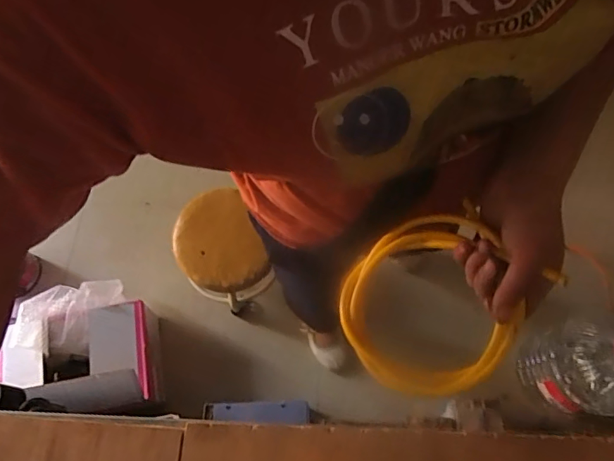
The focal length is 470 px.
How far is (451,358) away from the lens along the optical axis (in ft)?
4.090

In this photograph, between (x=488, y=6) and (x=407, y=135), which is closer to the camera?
(x=488, y=6)

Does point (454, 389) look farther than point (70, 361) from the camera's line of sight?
No

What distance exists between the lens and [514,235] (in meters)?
0.379

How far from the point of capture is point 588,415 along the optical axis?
1.179m

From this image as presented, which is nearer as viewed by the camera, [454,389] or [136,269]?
[454,389]

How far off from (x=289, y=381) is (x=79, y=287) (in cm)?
63.1

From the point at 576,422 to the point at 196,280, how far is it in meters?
1.044

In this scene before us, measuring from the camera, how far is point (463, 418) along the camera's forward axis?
3.737 ft

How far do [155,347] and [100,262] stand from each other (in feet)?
0.935

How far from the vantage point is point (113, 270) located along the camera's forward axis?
4.374ft

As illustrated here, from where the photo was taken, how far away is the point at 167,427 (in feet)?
1.785

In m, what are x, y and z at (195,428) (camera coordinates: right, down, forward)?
(-0.129, 0.228, 0.541)

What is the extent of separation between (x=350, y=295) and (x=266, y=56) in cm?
26.5

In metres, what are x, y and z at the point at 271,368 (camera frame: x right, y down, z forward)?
(-0.100, 0.395, 1.336)

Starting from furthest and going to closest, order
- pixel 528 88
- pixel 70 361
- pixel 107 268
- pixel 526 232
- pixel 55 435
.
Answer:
pixel 107 268
pixel 70 361
pixel 55 435
pixel 526 232
pixel 528 88

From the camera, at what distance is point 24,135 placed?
0.242 meters

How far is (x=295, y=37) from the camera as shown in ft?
0.768

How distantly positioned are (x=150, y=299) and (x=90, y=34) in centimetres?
125.7

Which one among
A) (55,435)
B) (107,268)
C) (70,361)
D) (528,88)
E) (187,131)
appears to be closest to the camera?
(187,131)

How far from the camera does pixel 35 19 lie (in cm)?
19.4

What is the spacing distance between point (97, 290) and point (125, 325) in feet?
0.419

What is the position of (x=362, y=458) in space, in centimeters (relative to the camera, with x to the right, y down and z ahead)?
(6.2, 25.6, 52.7)
